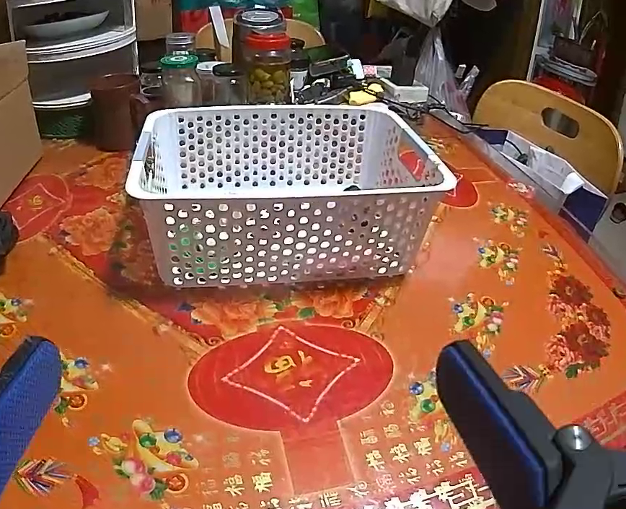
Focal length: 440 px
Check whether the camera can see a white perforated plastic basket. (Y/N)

Y

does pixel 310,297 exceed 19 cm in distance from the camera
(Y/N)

Y

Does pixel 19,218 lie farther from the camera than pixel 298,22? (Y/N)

N

